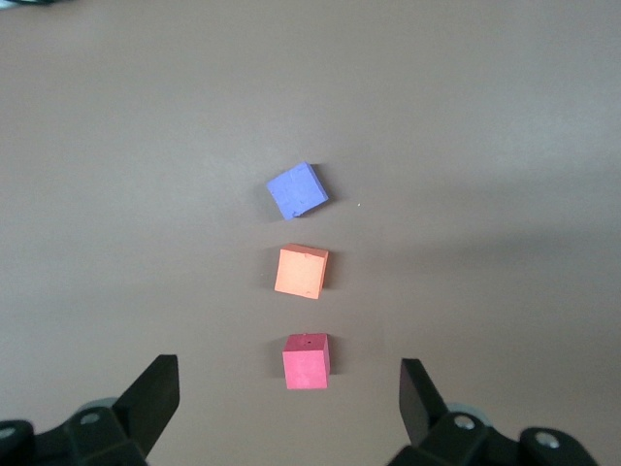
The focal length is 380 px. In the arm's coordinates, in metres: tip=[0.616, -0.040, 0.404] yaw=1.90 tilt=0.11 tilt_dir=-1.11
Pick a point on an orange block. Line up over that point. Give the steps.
Orange block: at (303, 264)
Where the gripper would land: (337, 250)
Offset right in the image: about -0.045 m
Offset up in the image: about -0.012 m
Image right, in the arm's axes = (cos(yaw), sin(yaw)) = (cos(1.90), sin(1.90)) = (-0.323, 0.946)
Image up, in the arm's axes = (-sin(yaw), cos(yaw)) = (-0.946, -0.323)
Move = offset right * image right + offset up * image up = -0.045 * (-0.323, 0.946) + (-0.012) * (-0.946, -0.323) = (0.026, -0.039) m
New position = tip + move = (0.616, -0.040) + (0.026, -0.039) = (0.642, -0.079) m
Length of the move = sqrt(0.026^2 + (-0.039)^2) = 0.047 m
Already lined up (within 0.02 m)? 0.047 >= 0.02, so no
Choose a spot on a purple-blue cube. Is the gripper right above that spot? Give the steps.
Purple-blue cube: at (296, 189)
Where the gripper would land: (337, 250)
Offset right in the image: about -0.051 m
Offset up in the image: about 0.090 m
Image right, in the arm's axes = (cos(yaw), sin(yaw)) = (cos(1.90), sin(1.90)) = (-0.323, 0.946)
Image up, in the arm's axes = (-sin(yaw), cos(yaw)) = (-0.946, -0.323)
Move = offset right * image right + offset up * image up = -0.051 * (-0.323, 0.946) + 0.090 * (-0.946, -0.323) = (-0.069, -0.077) m
New position = tip + move = (0.616, -0.040) + (-0.069, -0.077) = (0.547, -0.117) m
Length of the move = sqrt((-0.069)^2 + (-0.077)^2) = 0.103 m
Lined up (within 0.02 m)? 0.103 >= 0.02, so no
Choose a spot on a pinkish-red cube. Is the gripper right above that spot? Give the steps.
Pinkish-red cube: at (305, 351)
Where the gripper would land: (337, 250)
Offset right in the image: about -0.045 m
Offset up in the image: about -0.138 m
Image right, in the arm's axes = (cos(yaw), sin(yaw)) = (cos(1.90), sin(1.90)) = (-0.323, 0.946)
Image up, in the arm's axes = (-sin(yaw), cos(yaw)) = (-0.946, -0.323)
Move = offset right * image right + offset up * image up = -0.045 * (-0.323, 0.946) + (-0.138) * (-0.946, -0.323) = (0.145, 0.002) m
New position = tip + move = (0.616, -0.040) + (0.145, 0.002) = (0.761, -0.038) m
Length of the move = sqrt(0.145^2 + 0.002^2) = 0.145 m
Lined up (within 0.02 m)? 0.145 >= 0.02, so no
